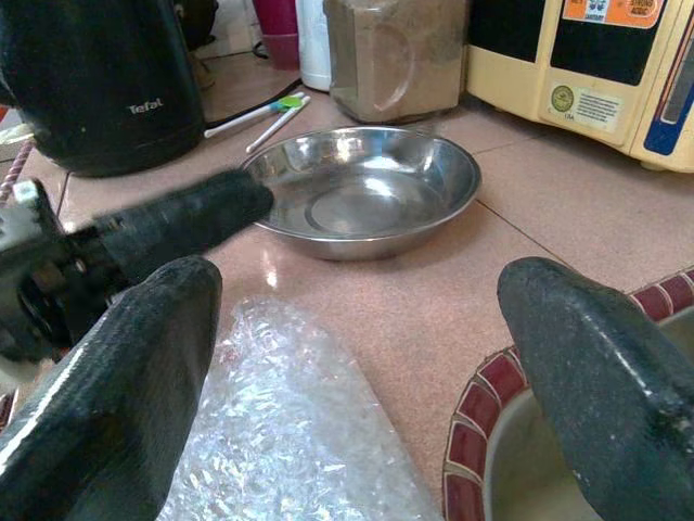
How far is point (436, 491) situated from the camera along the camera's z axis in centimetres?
15.7

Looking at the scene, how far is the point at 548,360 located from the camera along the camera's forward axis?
81 mm

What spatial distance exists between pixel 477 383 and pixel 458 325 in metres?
0.035

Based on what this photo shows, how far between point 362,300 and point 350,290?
11 mm

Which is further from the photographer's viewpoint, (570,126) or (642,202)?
(570,126)

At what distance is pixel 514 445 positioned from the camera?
19.8 cm

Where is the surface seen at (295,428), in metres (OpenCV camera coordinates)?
(-0.015, 0.053, 0.134)

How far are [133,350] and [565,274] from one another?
0.076 meters

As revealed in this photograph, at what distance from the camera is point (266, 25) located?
2.053 ft

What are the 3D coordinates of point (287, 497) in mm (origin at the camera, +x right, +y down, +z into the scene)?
(-16, 68, 122)

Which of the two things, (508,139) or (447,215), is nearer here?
(447,215)

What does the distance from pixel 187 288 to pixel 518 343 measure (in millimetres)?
69

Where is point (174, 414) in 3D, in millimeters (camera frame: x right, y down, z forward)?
(-27, 26, 70)

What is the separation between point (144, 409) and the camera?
2.37 inches

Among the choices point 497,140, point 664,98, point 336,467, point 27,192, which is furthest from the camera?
point 497,140

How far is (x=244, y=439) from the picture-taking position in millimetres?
139

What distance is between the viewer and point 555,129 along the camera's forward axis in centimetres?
39.8

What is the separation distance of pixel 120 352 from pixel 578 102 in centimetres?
35.8

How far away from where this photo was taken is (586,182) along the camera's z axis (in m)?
0.322

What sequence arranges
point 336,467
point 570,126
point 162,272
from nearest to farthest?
point 162,272 → point 336,467 → point 570,126

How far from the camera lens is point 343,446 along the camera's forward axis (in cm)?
12.8

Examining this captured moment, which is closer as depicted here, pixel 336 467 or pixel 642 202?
pixel 336 467

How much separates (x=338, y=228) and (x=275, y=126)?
20.3cm
